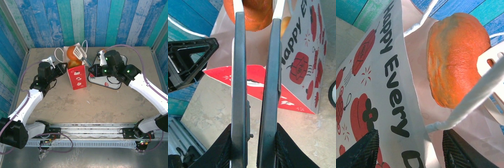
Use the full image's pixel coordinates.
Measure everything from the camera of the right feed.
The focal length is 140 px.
<question>Report the longest visible dimension of the round orange-brown bun at column 456, row 57. In cm, please. Roughly is fine. Number only.</question>
<answer>9</answer>
<question>Can you estimate how wide the round orange-brown bun at column 456, row 57 actually is, in cm? Roughly is fine. Number only.</question>
<answer>5</answer>
